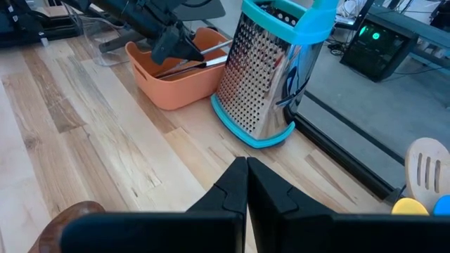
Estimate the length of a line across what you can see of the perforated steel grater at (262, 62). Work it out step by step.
Physical size ≈ 12.5 cm
Endpoints: (230, 52), (308, 77)
Size in pixels = √((308 − 230)² + (77 − 52)²) = 82 px
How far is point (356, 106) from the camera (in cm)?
208.2
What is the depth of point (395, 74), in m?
2.65
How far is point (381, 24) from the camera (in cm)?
225.7
